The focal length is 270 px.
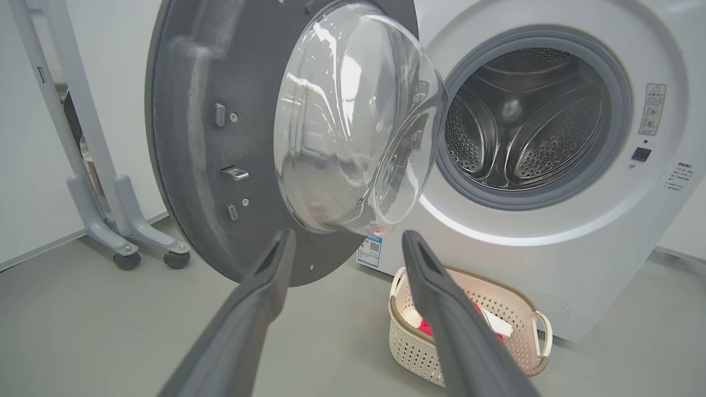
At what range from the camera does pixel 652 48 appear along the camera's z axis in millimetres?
364

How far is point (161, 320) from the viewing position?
0.507 meters

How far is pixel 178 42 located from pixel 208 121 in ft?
0.164

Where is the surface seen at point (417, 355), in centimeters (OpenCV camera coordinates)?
(11.2, 26.3, 48.9)

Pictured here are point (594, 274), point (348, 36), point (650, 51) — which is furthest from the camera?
point (594, 274)

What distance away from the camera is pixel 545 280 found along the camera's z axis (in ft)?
1.889

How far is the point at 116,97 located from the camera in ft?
2.122

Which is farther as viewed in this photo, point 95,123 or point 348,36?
point 95,123

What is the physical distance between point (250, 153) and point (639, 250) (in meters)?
0.669

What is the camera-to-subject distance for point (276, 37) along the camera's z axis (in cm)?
20.9

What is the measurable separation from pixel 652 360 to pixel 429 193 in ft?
2.504

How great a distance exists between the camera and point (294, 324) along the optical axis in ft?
1.868

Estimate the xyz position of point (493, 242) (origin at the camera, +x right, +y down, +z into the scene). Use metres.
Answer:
(0.302, 0.067, 0.590)

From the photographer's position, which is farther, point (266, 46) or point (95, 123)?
point (95, 123)

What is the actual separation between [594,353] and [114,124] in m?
1.361

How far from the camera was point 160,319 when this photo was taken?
509mm

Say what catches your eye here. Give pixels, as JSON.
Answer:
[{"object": "steel drum", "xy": [524, 126]}]

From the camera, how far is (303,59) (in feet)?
0.752
